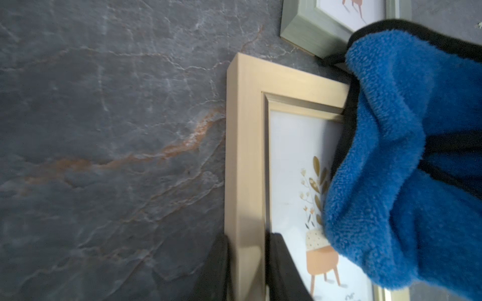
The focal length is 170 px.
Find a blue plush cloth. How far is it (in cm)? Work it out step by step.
Pixel: (404, 223)
Edges: (402, 31), (402, 287)
Apparent size = 287 - 31 = 256 px
Actual size ≈ 13.8 cm
Distance = focal length · actual size / apparent size = 170 · 13.8 / 256 = 9.2 cm
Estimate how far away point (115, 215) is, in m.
0.081
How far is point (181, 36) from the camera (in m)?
0.101
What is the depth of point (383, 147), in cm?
10.4
